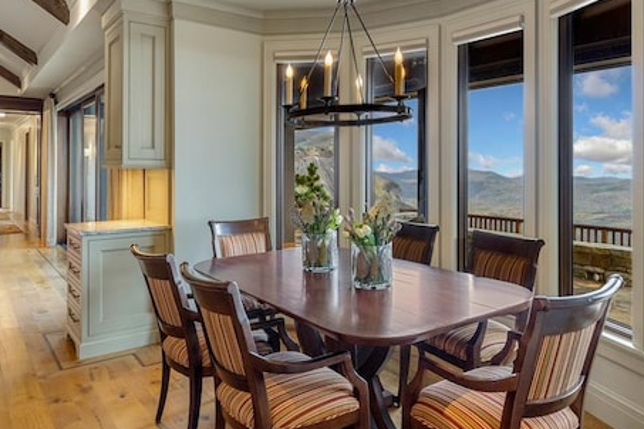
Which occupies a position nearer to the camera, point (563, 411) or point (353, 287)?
point (563, 411)

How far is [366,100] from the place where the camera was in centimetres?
420

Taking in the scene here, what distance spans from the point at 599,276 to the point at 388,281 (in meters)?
1.61

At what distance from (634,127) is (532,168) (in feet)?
2.27

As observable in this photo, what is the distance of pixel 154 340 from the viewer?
3774 mm

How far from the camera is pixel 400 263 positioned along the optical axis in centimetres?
297

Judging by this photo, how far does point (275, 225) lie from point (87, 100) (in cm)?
391

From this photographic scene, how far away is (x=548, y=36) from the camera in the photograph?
123 inches

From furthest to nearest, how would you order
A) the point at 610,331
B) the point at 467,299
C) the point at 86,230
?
the point at 86,230 → the point at 610,331 → the point at 467,299

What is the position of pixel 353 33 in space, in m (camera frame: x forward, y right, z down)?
(4.17, 0.26, -1.56)

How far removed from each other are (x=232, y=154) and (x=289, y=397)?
2.61 metres

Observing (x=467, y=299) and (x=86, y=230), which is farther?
(x=86, y=230)

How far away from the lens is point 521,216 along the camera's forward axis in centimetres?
346

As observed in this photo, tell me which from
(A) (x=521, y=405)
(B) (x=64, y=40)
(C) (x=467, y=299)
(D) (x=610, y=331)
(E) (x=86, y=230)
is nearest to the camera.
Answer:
(A) (x=521, y=405)

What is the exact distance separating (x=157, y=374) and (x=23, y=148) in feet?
37.1

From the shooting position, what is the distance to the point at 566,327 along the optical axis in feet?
5.11

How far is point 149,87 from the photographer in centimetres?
372

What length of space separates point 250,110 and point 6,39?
449 centimetres

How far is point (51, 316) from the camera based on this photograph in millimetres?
4403

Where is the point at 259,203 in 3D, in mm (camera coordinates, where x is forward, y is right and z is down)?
(4267, -562, -95)

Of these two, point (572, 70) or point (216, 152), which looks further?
point (216, 152)

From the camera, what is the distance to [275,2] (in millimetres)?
3942

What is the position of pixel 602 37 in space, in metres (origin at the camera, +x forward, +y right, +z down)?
(2.91, 1.61, -1.02)
